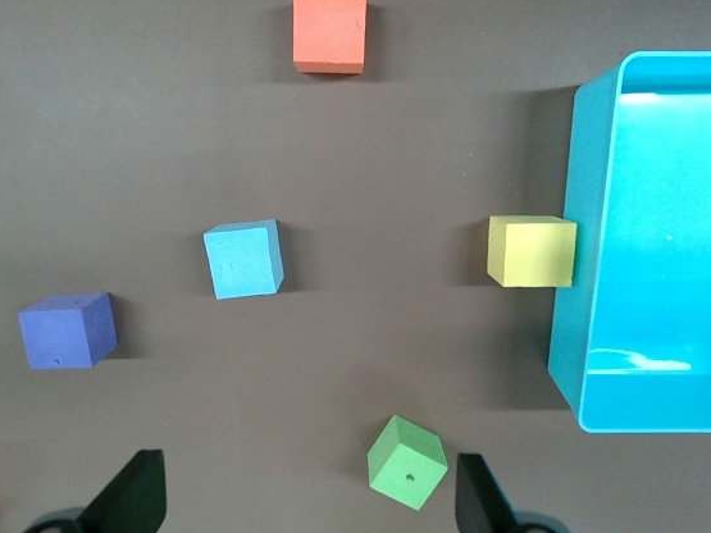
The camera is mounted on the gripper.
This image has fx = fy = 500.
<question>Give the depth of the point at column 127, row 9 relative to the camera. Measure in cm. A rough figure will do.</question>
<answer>46cm</answer>
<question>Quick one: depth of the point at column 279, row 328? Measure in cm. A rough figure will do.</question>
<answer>53cm</answer>
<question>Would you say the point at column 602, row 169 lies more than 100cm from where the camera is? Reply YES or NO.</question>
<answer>NO</answer>
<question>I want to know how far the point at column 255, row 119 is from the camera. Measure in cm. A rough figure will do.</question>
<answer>49cm</answer>
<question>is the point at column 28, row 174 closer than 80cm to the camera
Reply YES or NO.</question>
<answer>YES</answer>
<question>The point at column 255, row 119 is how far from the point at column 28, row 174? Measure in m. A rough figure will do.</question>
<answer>0.24m</answer>
